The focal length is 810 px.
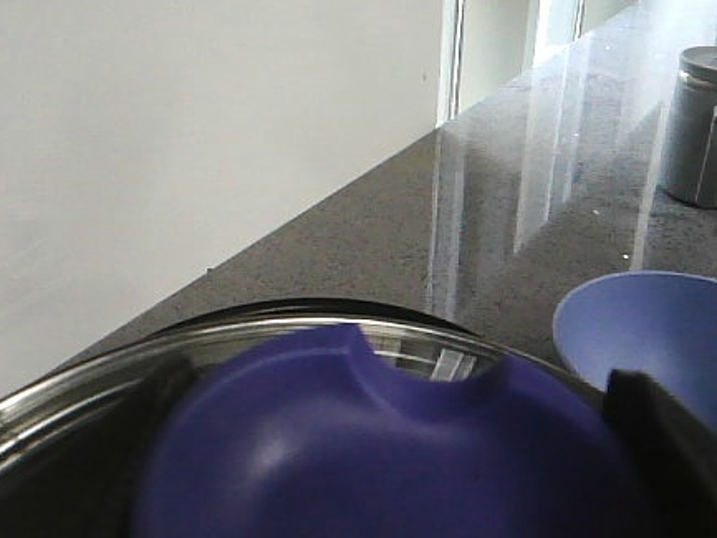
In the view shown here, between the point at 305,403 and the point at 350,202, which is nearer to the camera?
the point at 305,403

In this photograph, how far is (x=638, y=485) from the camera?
0.296 ft

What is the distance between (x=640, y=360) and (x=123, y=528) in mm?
416

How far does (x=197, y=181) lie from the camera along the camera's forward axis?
545 millimetres

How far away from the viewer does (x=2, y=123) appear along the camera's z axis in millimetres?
410

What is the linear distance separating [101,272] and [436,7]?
16.40 inches

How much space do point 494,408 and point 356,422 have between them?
1.6 centimetres

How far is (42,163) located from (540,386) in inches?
15.46

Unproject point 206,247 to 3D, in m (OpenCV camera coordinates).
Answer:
(-0.106, -0.016, 0.578)

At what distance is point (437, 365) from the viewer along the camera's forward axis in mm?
202

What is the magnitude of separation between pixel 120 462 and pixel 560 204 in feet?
2.103

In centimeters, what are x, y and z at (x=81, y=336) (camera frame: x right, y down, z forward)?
(-16.4, 3.9, 50.5)

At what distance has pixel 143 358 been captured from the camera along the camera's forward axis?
19.6cm

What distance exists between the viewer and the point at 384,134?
2.445ft

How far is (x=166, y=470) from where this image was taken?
8.8cm

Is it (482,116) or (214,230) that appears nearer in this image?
(214,230)

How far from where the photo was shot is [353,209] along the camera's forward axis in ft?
2.200

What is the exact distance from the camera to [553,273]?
59.8cm

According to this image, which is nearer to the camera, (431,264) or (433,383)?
(433,383)

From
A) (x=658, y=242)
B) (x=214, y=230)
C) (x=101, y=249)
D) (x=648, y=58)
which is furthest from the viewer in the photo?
(x=648, y=58)

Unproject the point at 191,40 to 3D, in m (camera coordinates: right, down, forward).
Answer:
(-0.102, -0.140, 0.496)

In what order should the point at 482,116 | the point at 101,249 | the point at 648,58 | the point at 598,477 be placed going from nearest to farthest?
the point at 598,477, the point at 101,249, the point at 482,116, the point at 648,58

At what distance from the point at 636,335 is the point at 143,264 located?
30.3 centimetres
